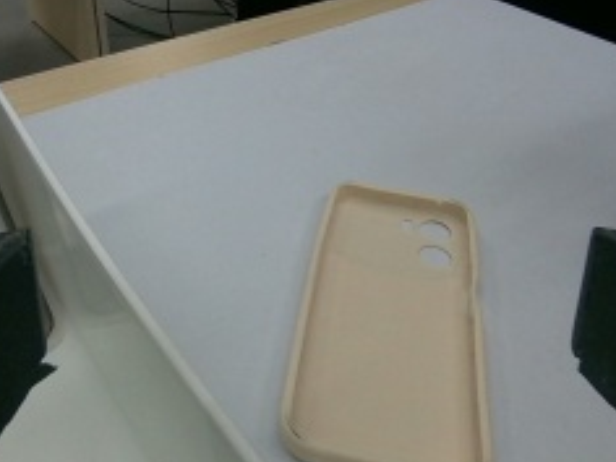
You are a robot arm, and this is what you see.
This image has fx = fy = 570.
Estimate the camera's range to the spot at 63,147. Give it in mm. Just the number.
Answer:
351
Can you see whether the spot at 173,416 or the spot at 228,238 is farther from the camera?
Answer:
spot at 228,238
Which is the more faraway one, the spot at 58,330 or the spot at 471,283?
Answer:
spot at 471,283
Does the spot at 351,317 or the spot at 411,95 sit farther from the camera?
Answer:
spot at 411,95
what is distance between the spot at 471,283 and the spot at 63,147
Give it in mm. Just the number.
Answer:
258
